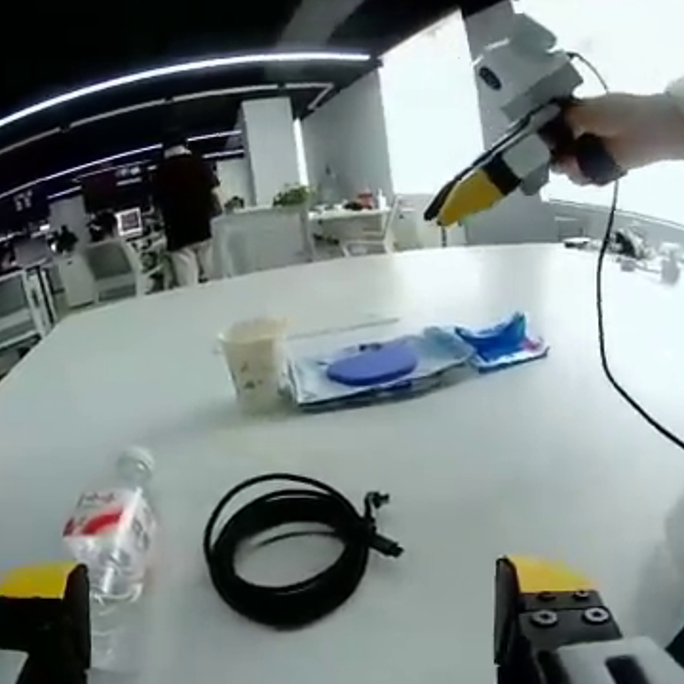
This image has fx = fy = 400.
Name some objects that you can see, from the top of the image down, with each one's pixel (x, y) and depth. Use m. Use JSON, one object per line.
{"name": "green potted plant", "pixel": [299, 194], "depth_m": 3.607}
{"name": "blue wet wipes package", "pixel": [506, 344], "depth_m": 0.472}
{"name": "paper cup", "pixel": [253, 348], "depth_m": 0.377}
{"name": "blue wet wipes package", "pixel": [437, 350], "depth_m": 0.453}
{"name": "coiled black cable", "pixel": [316, 502], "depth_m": 0.276}
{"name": "clear plastic bottle", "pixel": [111, 529], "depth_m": 0.212}

